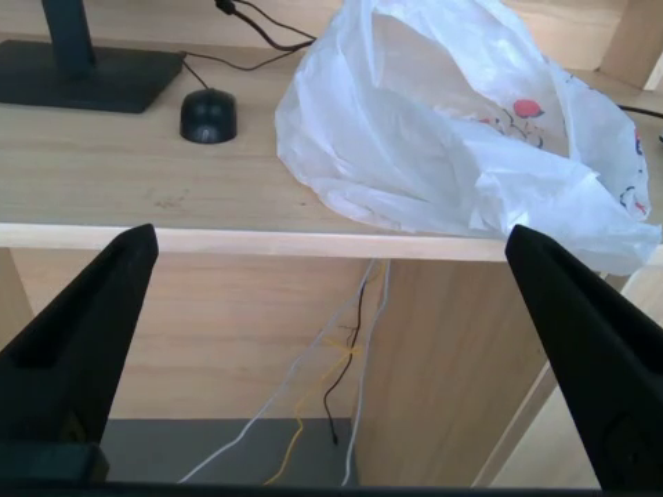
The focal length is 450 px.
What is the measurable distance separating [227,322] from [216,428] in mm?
356

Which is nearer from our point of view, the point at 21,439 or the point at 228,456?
the point at 21,439

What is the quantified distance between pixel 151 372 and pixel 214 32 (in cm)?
80.7

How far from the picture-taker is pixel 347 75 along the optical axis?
1.079 ft

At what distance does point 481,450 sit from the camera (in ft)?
1.851

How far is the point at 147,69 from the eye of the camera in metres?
0.524

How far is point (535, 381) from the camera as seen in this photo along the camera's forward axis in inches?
18.22

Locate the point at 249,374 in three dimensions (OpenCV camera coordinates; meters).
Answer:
(-0.207, 0.321, 1.126)

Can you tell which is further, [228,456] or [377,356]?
[228,456]

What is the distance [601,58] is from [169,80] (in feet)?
2.298

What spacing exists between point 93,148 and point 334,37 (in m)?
0.220

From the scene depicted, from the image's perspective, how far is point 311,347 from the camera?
1052 millimetres

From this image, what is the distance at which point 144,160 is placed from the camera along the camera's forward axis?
1.196 feet

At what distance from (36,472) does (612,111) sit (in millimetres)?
470

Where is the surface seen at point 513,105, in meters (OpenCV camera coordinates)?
(0.187, -0.147, 0.479)

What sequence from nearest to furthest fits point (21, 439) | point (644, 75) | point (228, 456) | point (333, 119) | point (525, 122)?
point (21, 439)
point (333, 119)
point (525, 122)
point (644, 75)
point (228, 456)

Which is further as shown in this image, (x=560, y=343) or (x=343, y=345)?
(x=343, y=345)

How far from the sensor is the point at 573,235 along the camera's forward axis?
0.231 metres

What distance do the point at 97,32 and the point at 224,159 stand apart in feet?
1.495

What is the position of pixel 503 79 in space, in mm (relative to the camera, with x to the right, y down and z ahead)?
(172, -169, 465)

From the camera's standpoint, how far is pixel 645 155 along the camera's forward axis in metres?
0.485

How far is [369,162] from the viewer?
0.314 m

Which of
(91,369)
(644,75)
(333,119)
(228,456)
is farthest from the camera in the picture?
(228,456)
